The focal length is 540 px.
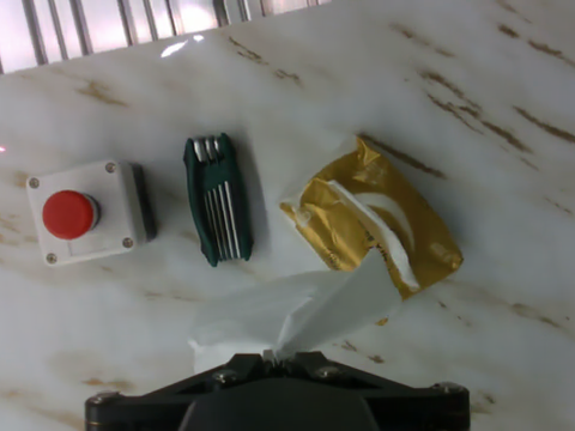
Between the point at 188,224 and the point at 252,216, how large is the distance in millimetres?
56

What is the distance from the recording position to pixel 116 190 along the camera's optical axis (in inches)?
15.89

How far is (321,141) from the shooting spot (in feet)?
1.544

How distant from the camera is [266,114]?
469mm

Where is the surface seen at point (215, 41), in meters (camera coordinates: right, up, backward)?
(-0.062, 0.150, -0.464)

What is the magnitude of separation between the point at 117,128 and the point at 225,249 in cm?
14.0

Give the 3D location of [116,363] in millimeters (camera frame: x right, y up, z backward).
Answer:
(-151, -131, -481)

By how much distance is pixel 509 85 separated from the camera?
47.1cm

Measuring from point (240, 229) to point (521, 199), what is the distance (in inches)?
9.76

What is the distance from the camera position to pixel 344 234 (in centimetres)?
43.1

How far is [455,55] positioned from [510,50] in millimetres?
48

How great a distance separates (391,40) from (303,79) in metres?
0.082

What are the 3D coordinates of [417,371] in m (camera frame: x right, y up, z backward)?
(0.116, -0.139, -0.485)

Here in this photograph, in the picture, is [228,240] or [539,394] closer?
[228,240]

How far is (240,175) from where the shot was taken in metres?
0.465

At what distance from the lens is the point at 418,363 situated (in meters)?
0.485

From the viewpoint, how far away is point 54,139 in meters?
0.467

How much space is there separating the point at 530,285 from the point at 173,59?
0.370 m

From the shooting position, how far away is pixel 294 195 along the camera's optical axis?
0.440m
